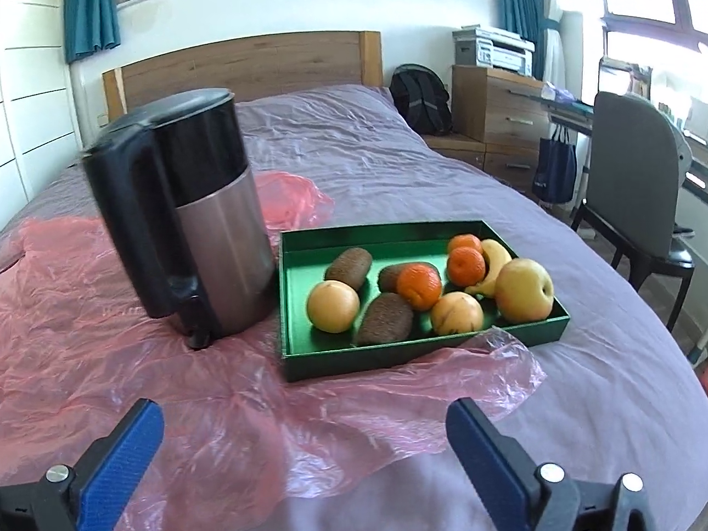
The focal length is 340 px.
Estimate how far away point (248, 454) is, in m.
0.216
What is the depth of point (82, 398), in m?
0.267
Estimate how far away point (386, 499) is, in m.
0.184
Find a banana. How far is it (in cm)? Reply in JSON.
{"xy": [495, 255], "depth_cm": 36.4}
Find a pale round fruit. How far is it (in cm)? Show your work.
Pixel: (334, 305)
Edge pixels: (308, 295), (355, 317)
Size in the image = sqrt((355 - 308)**2 + (317 - 295)**2) = 52 px
Real size ~ 4.9 cm
Depth = focal length * real size / size in the image = 340 * 4.9 / 52 = 32.0 cm
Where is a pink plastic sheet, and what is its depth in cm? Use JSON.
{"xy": [50, 350], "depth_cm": 32.4}
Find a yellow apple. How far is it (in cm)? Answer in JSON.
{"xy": [523, 288], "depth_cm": 28.3}
